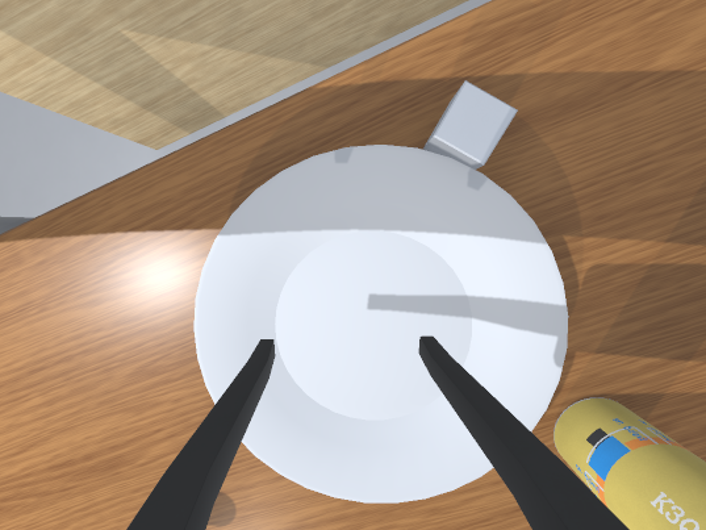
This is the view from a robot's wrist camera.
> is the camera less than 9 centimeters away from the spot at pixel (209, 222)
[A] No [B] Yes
A
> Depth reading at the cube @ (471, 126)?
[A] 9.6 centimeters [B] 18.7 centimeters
B
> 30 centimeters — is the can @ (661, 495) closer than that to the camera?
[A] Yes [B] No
A
